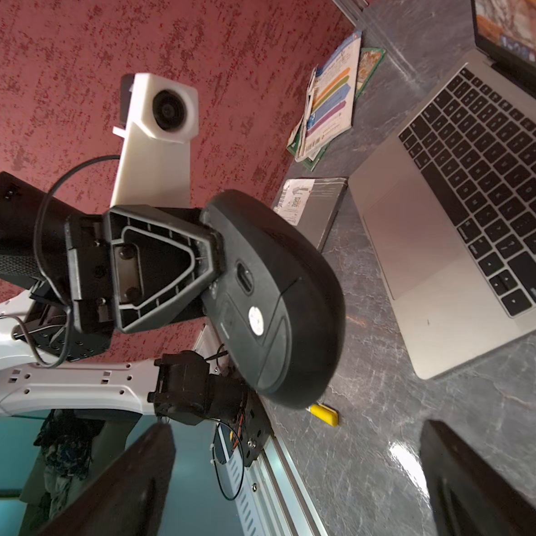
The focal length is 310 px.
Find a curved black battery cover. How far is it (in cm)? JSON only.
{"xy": [275, 310], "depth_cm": 10.6}
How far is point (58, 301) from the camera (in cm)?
24.2
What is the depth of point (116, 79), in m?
0.571
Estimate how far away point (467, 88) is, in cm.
35.4
